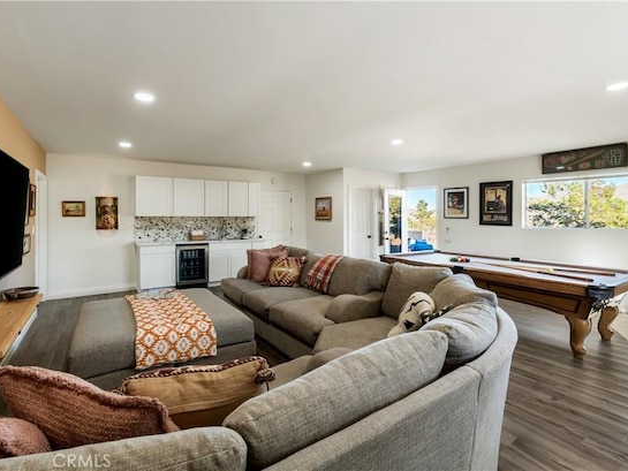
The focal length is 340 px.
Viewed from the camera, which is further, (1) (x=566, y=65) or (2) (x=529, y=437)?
(1) (x=566, y=65)

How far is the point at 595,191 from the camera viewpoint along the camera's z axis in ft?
16.7

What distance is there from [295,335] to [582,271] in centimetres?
329

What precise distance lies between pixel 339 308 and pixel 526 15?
2156 millimetres

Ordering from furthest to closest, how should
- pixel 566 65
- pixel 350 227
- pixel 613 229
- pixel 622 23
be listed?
pixel 350 227 → pixel 613 229 → pixel 566 65 → pixel 622 23

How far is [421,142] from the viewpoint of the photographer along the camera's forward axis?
4617 millimetres

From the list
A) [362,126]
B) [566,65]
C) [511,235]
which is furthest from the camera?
[511,235]

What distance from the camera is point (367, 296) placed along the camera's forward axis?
2964 mm

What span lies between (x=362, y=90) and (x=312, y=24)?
1009 mm

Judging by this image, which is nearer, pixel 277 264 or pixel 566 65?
pixel 566 65

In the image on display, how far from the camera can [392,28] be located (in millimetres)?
1876

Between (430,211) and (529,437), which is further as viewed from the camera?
(430,211)

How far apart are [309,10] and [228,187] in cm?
516

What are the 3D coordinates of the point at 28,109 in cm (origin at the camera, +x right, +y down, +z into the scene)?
(-272, -120, 314)

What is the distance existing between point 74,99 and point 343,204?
4.91m

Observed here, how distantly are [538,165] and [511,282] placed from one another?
312 cm

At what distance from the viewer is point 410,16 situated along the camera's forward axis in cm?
177

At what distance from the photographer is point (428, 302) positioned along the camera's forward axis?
211cm

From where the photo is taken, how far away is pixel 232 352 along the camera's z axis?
2630mm

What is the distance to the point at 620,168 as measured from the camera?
4.73 metres

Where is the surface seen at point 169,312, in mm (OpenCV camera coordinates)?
(-1159, 621, 2675)

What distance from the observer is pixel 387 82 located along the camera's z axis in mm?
2598

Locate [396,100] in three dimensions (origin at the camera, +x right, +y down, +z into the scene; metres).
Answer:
(0.74, -1.20, 3.01)
